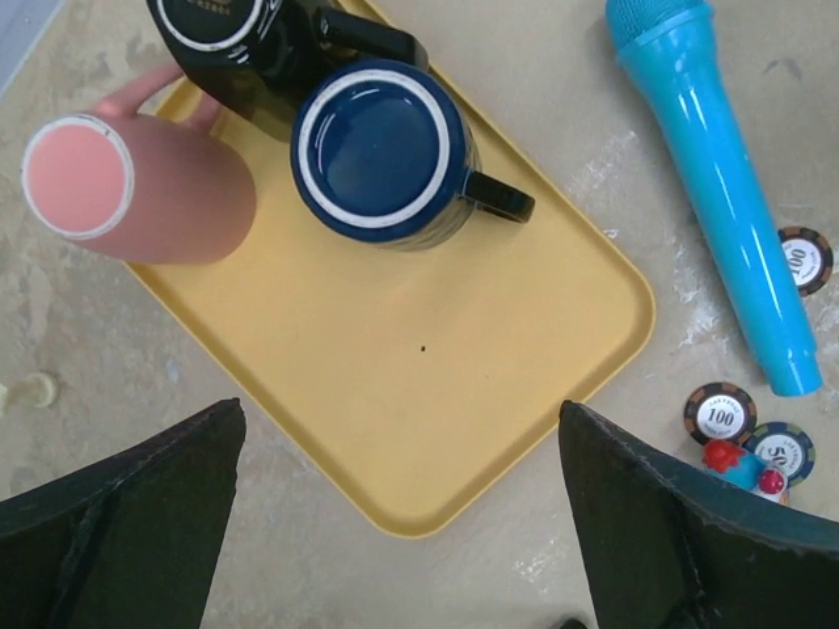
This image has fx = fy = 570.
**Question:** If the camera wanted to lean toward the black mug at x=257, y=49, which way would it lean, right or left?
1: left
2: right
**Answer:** 1

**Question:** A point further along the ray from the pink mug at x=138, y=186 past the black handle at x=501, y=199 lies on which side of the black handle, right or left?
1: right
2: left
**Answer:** 1

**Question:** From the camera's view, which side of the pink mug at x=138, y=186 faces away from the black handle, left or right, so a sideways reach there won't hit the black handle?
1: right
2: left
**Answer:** 2

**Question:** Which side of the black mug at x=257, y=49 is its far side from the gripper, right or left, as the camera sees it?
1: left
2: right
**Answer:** 1

